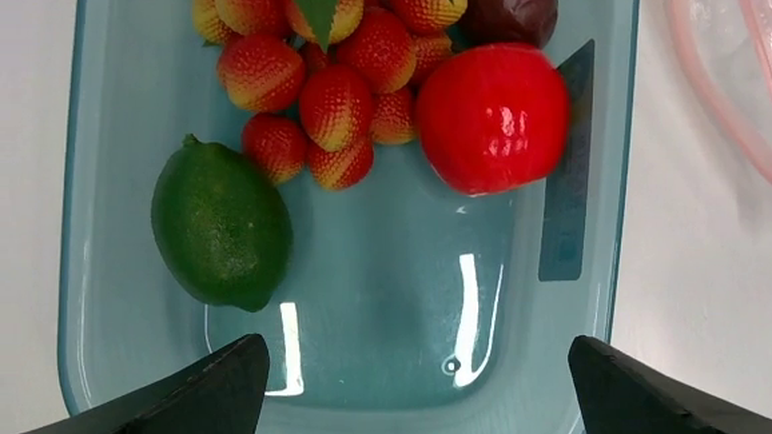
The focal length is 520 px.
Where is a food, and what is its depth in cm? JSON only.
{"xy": [221, 223], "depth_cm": 24.9}
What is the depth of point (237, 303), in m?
0.272
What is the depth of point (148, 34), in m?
0.302
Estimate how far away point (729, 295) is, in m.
0.347
